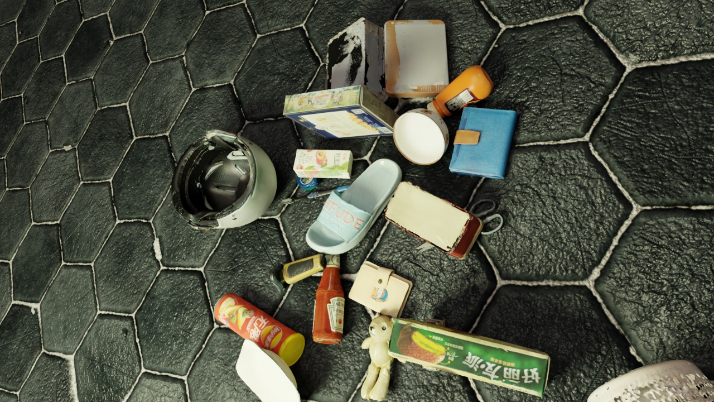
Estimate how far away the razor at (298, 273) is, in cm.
106.0
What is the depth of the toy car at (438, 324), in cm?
91.5
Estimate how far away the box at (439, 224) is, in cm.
94.9
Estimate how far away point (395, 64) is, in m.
1.028
